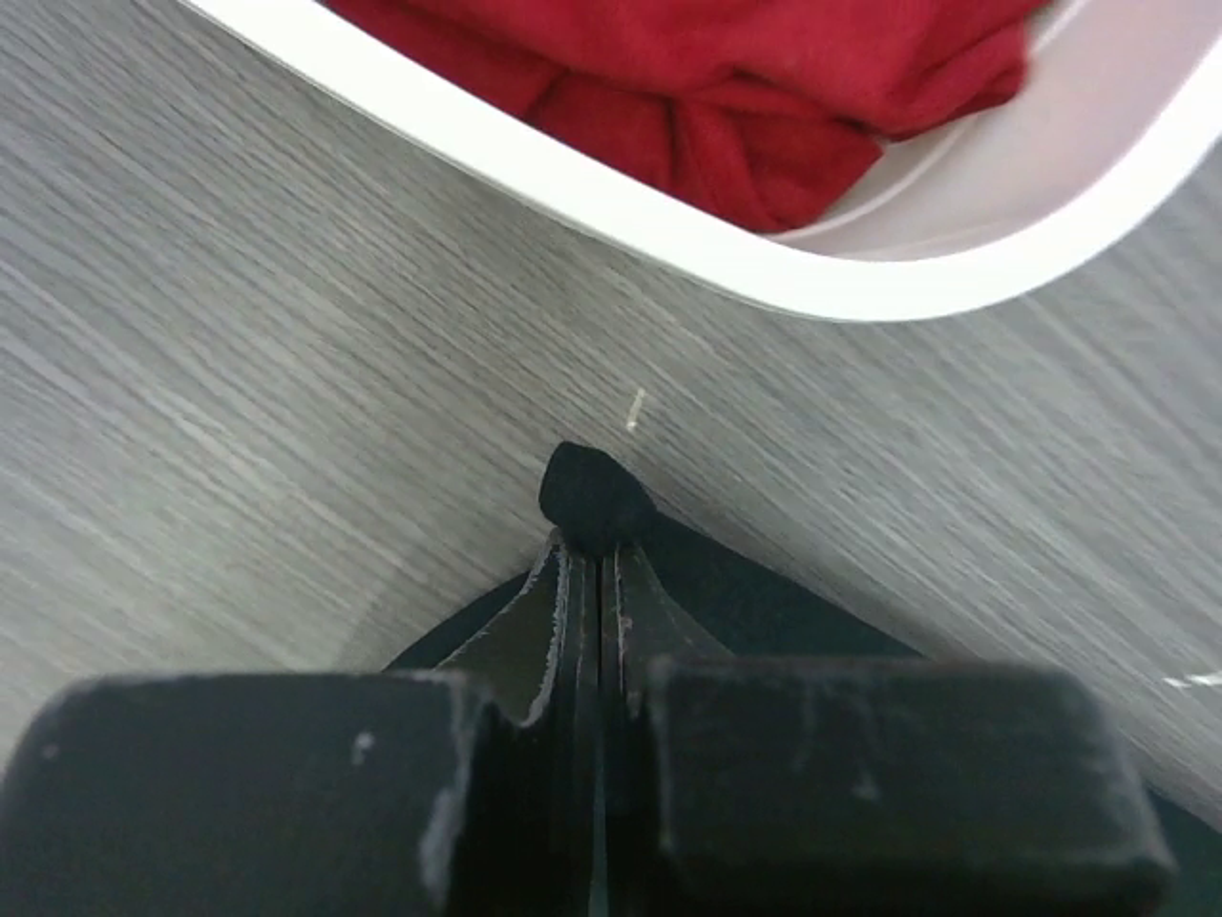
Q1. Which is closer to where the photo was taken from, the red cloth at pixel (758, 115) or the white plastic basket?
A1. The white plastic basket.

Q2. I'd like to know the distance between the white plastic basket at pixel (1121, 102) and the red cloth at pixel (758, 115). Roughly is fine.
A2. 67 millimeters.

